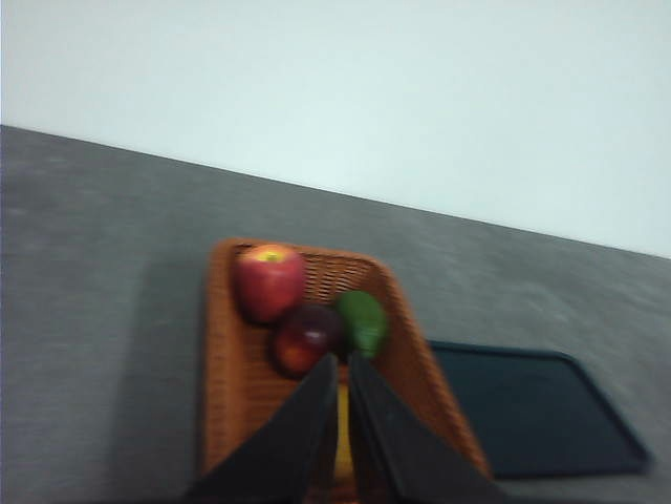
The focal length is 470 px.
### Distance between end-effector fingertips and the dark red fruit near (306,338)?
28.0 centimetres.

### 70 centimetres forward along the gripper axis — would that still leave it short of the red apple near (269,279)? Return a boolean.
False

### The green fruit near (364,320) sits on which side of the fingers, left or right?
Right.

### The green fruit near (364,320): still ahead of the fingertips after they advance 15 centimetres in the direction they face? Return a boolean.
True

